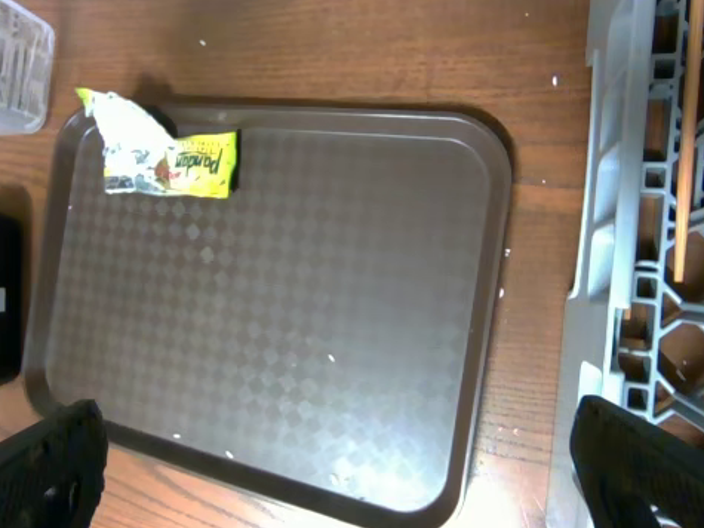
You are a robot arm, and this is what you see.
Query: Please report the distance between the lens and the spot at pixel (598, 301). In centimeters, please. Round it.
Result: 25 centimeters
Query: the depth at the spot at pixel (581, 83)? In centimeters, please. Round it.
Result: 33 centimeters
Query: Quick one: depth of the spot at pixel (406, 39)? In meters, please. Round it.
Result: 0.36 meters
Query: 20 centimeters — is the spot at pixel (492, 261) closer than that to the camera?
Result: Nope
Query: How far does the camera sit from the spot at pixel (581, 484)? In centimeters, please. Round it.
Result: 9 centimeters
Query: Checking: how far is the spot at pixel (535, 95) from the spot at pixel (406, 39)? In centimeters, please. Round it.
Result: 10 centimeters
